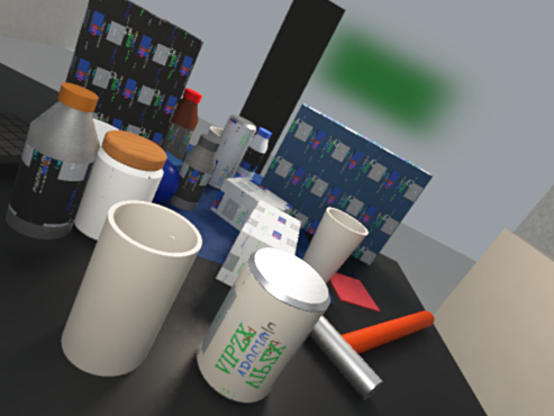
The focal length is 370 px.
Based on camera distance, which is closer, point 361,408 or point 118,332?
point 118,332

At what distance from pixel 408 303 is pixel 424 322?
0.098 metres

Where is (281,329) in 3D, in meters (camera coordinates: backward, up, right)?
(-0.271, -0.089, 0.003)

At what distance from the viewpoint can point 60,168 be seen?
1.077 ft

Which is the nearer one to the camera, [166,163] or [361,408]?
[361,408]

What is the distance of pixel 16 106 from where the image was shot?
585 mm

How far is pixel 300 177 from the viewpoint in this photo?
702 millimetres

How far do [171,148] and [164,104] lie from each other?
8.6cm

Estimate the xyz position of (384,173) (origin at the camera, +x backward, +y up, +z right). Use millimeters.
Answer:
(-682, 63, 196)

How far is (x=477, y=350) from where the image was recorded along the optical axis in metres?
1.288

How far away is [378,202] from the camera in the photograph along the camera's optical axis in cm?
69.9

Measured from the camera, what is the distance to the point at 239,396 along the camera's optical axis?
294 millimetres

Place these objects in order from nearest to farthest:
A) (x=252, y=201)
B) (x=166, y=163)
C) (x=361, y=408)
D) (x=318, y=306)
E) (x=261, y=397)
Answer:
(x=318, y=306)
(x=261, y=397)
(x=361, y=408)
(x=166, y=163)
(x=252, y=201)

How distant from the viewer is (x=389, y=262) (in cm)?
81.8

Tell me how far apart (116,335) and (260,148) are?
0.621m

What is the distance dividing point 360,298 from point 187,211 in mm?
298

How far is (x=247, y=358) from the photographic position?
280 millimetres

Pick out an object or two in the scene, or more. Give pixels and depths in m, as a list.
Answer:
- box [343, 179]: 0.694 m
- bottle [196, 173]: 0.533 m
- hammer [361, 342]: 0.428 m
